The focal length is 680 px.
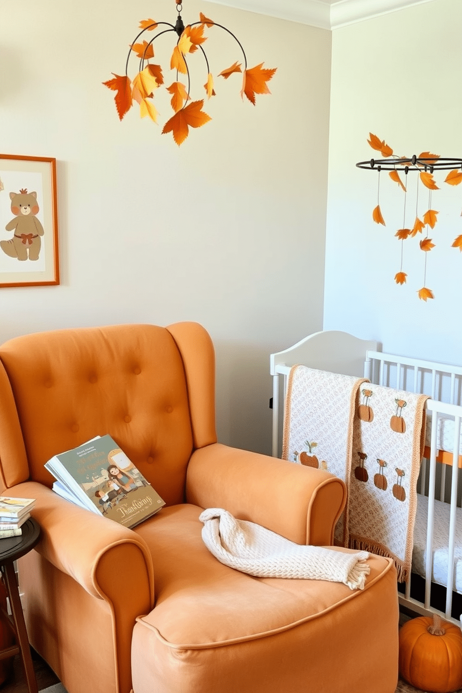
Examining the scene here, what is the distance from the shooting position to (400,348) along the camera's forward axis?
116 inches

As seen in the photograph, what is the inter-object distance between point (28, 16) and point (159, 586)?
73.6 inches

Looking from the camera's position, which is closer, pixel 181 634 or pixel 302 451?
pixel 181 634

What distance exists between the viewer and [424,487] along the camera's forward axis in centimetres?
278

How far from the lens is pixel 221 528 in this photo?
196 cm

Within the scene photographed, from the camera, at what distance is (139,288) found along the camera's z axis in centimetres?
267

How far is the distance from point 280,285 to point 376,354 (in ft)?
1.75

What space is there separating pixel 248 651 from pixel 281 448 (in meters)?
1.64

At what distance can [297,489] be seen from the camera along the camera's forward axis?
200 cm

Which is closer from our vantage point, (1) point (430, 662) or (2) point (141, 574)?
(2) point (141, 574)

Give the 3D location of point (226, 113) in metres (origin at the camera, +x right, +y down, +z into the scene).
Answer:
(-0.02, -0.96, 2.80)

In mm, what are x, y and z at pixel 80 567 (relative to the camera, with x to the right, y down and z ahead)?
(-351, 514, 1580)

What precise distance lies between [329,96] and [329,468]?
173 centimetres

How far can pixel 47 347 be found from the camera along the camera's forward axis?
2.19 meters

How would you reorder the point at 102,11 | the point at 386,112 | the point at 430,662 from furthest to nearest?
the point at 386,112, the point at 102,11, the point at 430,662

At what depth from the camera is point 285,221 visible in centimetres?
306

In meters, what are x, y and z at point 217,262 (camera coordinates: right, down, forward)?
(-0.06, -0.35, 2.87)

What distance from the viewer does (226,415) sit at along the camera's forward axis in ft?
9.78

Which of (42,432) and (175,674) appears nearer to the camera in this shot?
(175,674)

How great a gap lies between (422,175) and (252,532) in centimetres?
133

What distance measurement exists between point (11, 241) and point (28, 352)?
1.45 feet

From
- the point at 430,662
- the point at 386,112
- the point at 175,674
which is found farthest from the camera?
the point at 386,112

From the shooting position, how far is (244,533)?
1.99 meters
